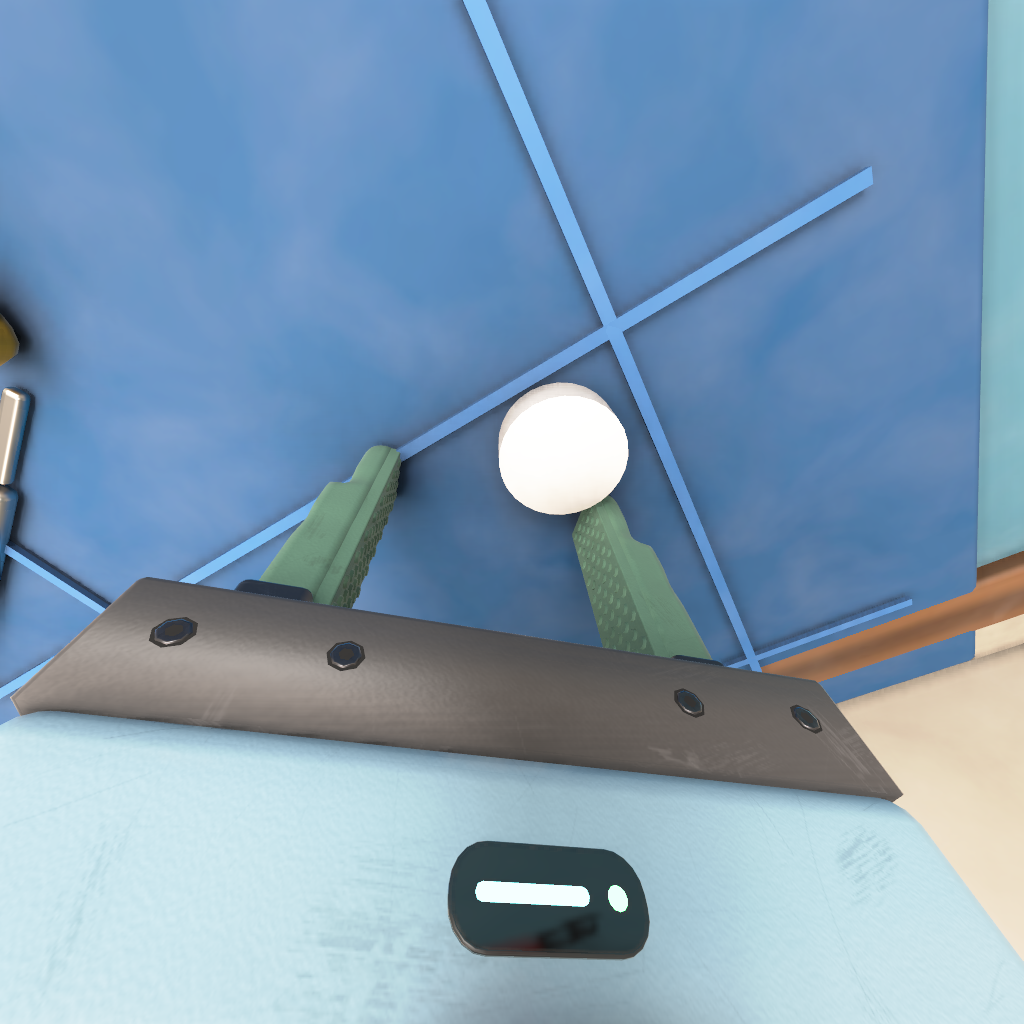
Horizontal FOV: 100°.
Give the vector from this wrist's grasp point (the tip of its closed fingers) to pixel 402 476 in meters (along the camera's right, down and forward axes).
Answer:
(-0.031, -0.006, -0.004)

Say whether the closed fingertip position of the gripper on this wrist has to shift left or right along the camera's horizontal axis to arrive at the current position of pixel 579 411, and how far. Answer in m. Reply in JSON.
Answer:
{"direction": "right", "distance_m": 0.026}

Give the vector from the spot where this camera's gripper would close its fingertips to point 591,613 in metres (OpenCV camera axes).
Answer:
(0.042, 0.051, 0.034)

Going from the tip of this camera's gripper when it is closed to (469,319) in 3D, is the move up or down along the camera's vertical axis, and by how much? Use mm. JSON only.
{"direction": "up", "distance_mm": 49}

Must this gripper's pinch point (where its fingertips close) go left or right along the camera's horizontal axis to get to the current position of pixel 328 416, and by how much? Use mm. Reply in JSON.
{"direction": "left", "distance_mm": 52}

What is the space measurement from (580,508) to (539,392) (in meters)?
0.040

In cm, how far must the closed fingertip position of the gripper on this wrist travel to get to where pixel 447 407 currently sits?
3.5

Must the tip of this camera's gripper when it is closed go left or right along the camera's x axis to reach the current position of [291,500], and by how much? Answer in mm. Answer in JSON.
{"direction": "left", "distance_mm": 71}

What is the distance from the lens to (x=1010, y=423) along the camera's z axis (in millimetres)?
155

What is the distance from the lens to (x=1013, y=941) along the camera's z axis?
3.278 feet

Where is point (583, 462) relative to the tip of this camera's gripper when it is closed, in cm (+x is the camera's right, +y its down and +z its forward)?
(2.8, -0.9, -2.5)

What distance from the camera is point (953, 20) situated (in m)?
0.094

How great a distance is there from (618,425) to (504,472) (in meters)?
0.037

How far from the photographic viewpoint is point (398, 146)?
4.00 inches

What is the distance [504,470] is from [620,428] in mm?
37

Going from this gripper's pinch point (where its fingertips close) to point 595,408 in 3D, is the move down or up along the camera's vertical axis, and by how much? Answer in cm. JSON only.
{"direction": "up", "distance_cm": 2.4}

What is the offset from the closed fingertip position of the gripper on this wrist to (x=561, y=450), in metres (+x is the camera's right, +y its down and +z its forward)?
(0.022, -0.012, -0.027)

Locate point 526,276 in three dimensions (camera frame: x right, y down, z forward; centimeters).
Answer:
(0.4, -6.5, 11.7)

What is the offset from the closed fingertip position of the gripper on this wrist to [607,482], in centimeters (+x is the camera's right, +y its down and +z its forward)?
(3.7, -0.3, -1.8)

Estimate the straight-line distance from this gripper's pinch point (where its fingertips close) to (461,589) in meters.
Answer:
0.047
